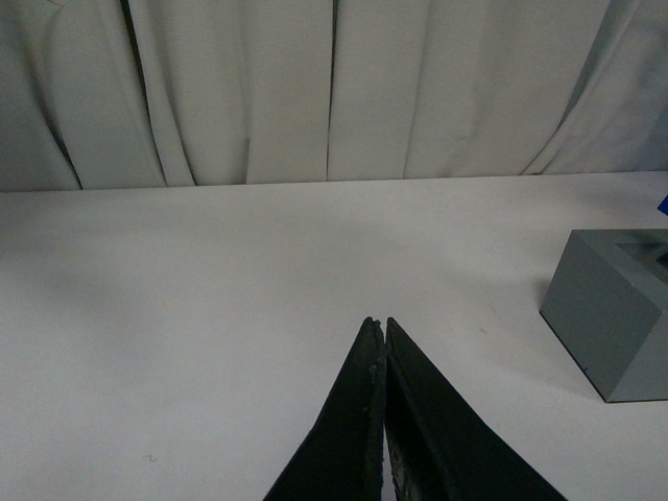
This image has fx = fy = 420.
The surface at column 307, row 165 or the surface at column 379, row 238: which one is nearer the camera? The surface at column 379, row 238.
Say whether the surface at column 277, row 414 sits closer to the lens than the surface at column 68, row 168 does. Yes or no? Yes.
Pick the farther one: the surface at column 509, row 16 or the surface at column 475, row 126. The surface at column 475, row 126.
